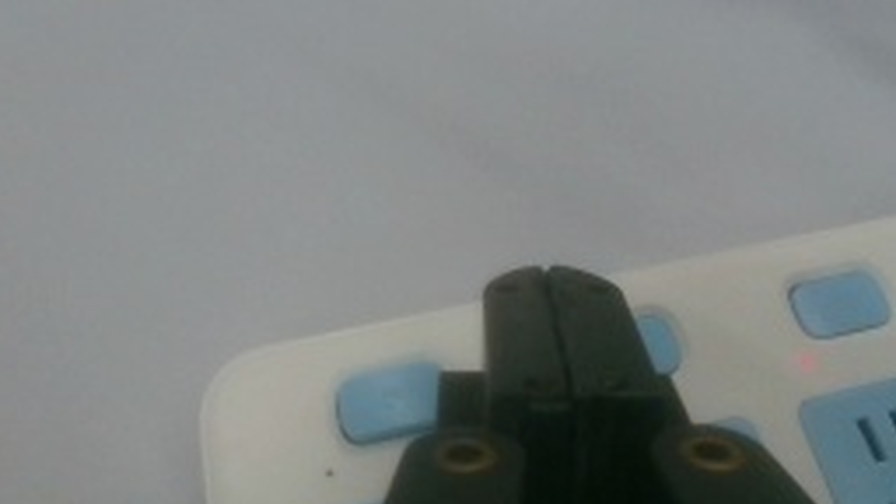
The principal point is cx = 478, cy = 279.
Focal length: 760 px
- Roughly where is the blue switch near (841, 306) relative to the camera, in millimetres? Use x right, y down, z forward for the axes and give x, y, z.
= (67, 5, 140)
